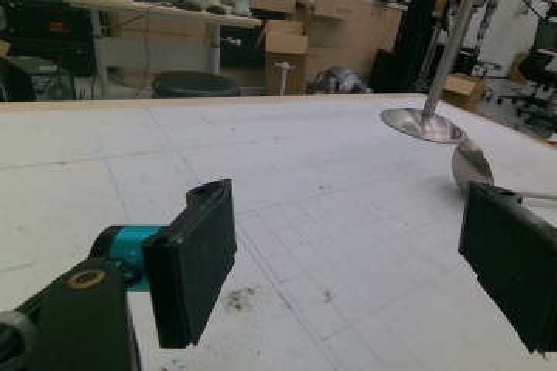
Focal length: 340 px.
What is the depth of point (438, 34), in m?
3.504
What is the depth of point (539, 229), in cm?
7.2
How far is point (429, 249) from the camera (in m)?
0.277
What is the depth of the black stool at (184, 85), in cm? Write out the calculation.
True size ~ 29.7 cm
Endpoints: (152, 85), (235, 85)
Apparent size = 235 - 152 = 83 px
Distance from the camera = focal length * true size / apparent size = 340 * 29.7 / 83 = 121.7 cm
